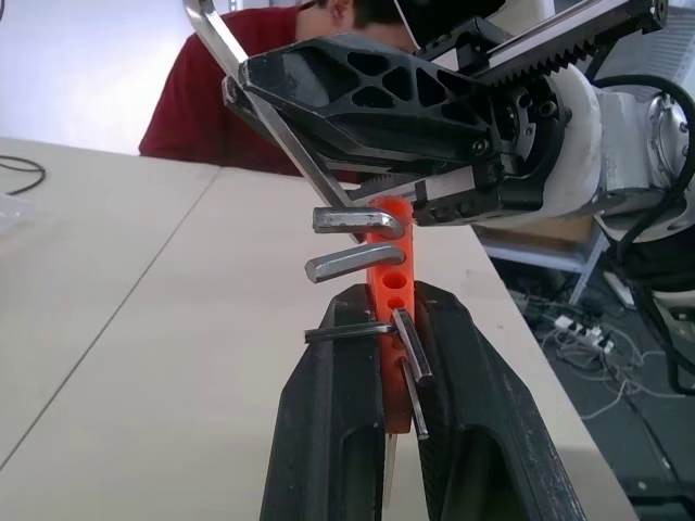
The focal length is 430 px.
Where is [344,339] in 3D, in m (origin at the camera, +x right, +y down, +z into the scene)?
(0.000, 0.013, 0.073)

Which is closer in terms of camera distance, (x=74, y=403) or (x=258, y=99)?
(x=258, y=99)

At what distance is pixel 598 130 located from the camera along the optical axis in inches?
5.47

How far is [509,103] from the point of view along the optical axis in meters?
0.124

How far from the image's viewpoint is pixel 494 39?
12.1cm

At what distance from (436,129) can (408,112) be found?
0.040 feet

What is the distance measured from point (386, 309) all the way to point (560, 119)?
9.0 cm

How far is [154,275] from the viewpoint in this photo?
41.1 cm

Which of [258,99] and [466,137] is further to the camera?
[466,137]

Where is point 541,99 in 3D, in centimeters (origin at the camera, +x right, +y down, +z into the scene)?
(5.8, -4.9, 12.7)

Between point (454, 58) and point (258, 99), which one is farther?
point (454, 58)

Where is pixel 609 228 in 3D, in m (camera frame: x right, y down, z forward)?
(0.146, -0.020, 0.236)

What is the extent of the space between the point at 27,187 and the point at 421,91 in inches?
23.32

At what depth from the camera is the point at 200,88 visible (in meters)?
0.736

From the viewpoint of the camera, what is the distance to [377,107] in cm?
9.3

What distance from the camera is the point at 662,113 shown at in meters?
0.196

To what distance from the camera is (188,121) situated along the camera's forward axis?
2.480 feet

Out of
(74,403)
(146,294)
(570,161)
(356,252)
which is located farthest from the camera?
(146,294)

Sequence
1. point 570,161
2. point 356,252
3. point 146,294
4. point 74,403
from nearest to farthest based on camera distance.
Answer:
1. point 356,252
2. point 570,161
3. point 74,403
4. point 146,294

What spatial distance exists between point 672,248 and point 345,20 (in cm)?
62.9

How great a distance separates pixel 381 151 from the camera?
10.0 cm

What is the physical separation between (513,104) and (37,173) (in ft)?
2.120
